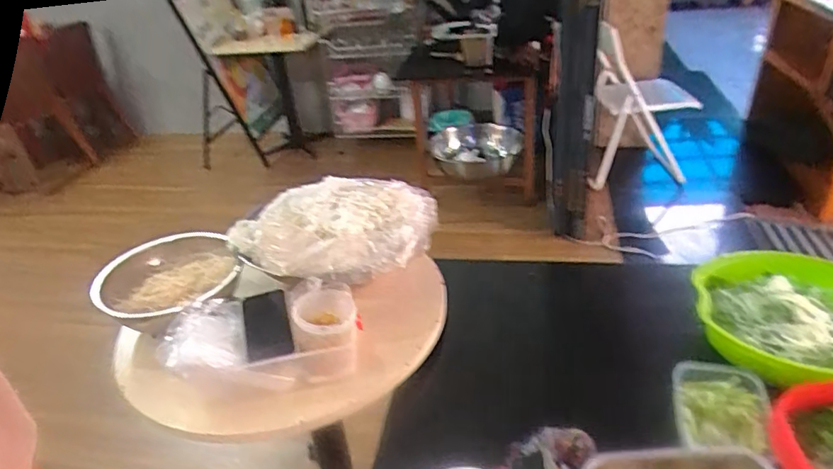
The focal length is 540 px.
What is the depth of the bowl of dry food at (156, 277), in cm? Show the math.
Opposite edges: (95, 308), (226, 235)
Actual span ≈ 26.5 cm
Span in the image = √((226 - 95)² + (308 - 235)²) = 150 px
Distance from the camera = focal length × actual span / span in the image = 540 × 26.5 / 150 = 95.4 cm
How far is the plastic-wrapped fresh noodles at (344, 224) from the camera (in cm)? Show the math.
Opposite edges: (228, 229), (431, 236)
Actual span ≈ 37.5 cm
Span in the image = √((431 - 228)² + (236 - 229)²) = 203 px
Distance from the camera = focal length × actual span / span in the image = 540 × 37.5 / 203 = 99.8 cm
